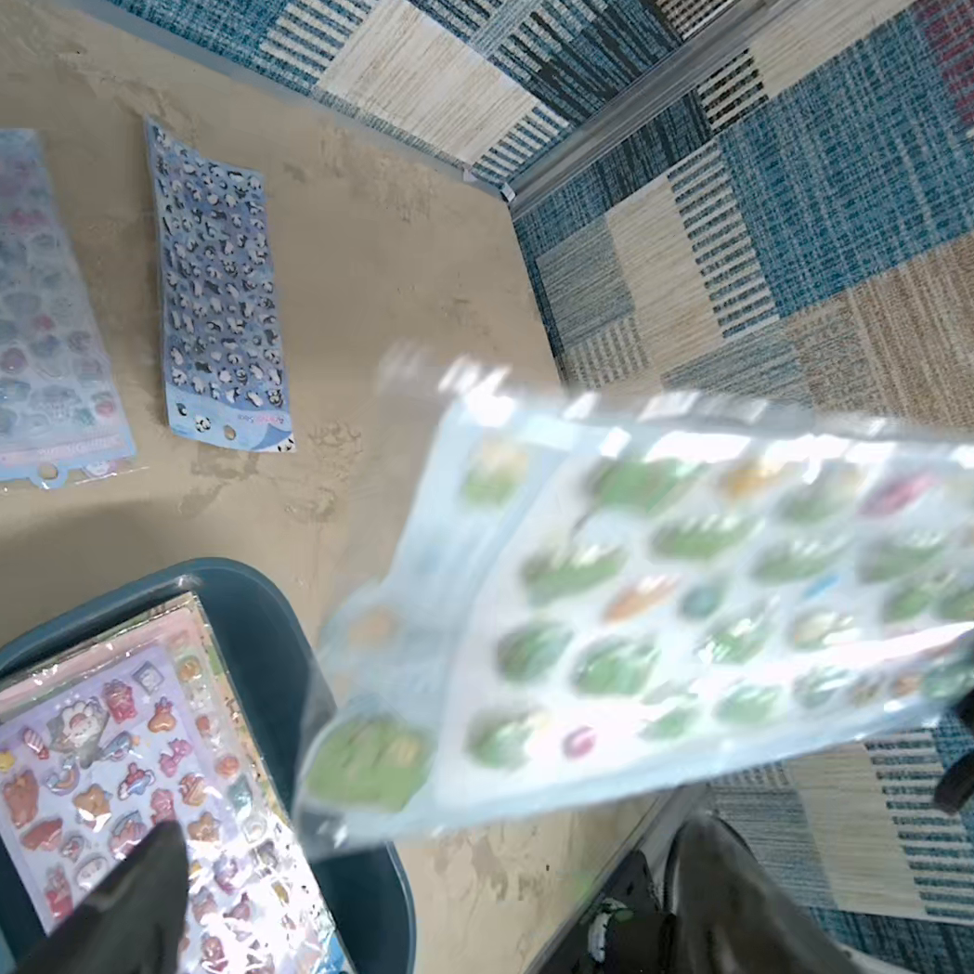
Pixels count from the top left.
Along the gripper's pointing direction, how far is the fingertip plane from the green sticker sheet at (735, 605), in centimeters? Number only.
4.7
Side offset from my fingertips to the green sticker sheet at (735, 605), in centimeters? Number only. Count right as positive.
6.4
